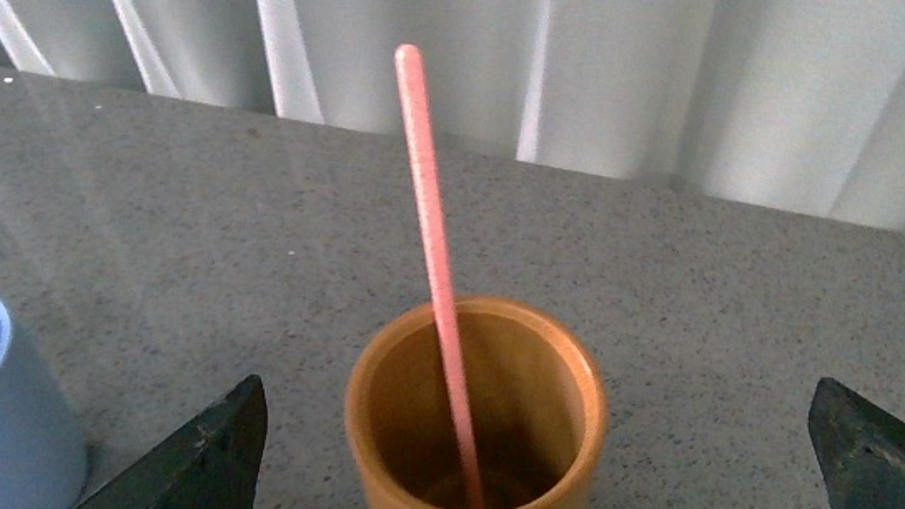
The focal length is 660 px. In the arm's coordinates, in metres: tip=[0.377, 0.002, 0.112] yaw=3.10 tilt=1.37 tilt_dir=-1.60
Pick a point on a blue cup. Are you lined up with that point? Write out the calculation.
Blue cup: at (10, 436)
Going straight down, the gripper lands: below the picture
Error right in the picture ≈ -0.191 m
Error up in the picture ≈ 0.080 m
Picture right, in the arm's axes = (cos(yaw), sin(yaw)) = (cos(3.10), sin(3.10)) = (-0.999, 0.042)
Picture up, in the arm's axes = (-sin(yaw), cos(yaw)) = (-0.042, -0.999)
Move = error right * picture right + error up * picture up = -0.191 * (-0.999, 0.042) + 0.080 * (-0.042, -0.999) = (0.187, -0.088) m
Target = tip + move = (0.377, 0.002) + (0.187, -0.088) = (0.564, -0.086) m
Length of the move = sqrt(0.187^2 + (-0.088)^2) = 0.207 m
Lined up (within 0.02 m)? 0.207 >= 0.02, so no
